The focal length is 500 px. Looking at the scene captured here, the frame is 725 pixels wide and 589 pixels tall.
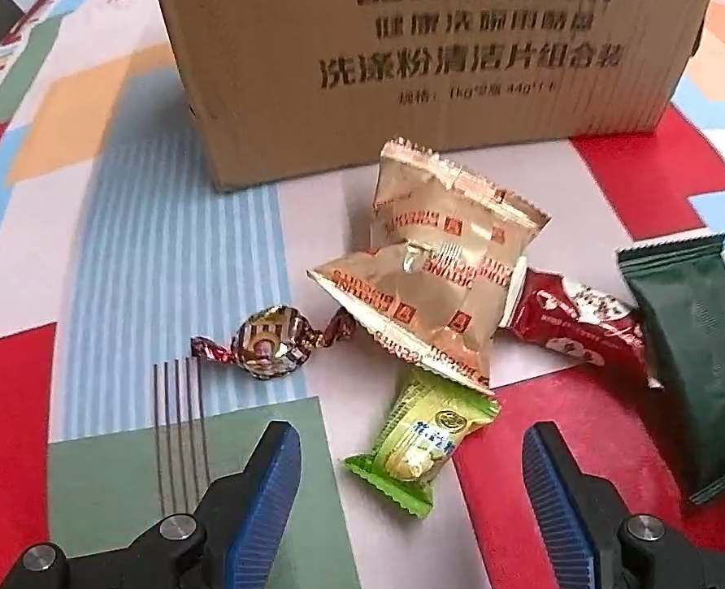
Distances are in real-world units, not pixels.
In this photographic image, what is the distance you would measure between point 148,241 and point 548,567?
0.204 m

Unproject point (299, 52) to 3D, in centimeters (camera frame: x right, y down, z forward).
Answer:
(-2.4, -8.8, 16.7)

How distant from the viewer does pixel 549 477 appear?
0.089 meters

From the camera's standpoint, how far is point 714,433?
128mm

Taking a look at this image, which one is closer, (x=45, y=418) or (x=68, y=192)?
(x=45, y=418)

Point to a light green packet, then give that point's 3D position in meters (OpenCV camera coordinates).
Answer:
(422, 444), at (0.017, 0.044, 0.140)

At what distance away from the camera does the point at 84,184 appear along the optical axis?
240 millimetres

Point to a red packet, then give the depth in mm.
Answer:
(576, 322), 154 mm

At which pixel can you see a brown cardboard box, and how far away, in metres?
[434,22], 0.164 metres

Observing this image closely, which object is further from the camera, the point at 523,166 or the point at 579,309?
the point at 523,166

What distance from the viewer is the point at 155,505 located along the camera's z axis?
0.483 ft

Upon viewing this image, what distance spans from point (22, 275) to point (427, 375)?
202 millimetres

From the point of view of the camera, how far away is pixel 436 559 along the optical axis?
0.133 metres

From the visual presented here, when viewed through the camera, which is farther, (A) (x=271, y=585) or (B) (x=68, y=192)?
(B) (x=68, y=192)

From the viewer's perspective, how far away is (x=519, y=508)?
0.458 feet

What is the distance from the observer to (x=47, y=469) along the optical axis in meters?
0.155

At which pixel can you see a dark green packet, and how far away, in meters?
[702,371], 0.135 meters

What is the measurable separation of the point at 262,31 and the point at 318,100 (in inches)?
1.55

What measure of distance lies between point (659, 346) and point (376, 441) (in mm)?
99

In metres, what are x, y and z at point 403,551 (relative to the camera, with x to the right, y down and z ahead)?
(0.011, 0.077, 0.136)

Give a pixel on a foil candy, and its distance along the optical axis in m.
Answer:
(267,340), 0.160 m

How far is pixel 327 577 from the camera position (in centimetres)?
13.3
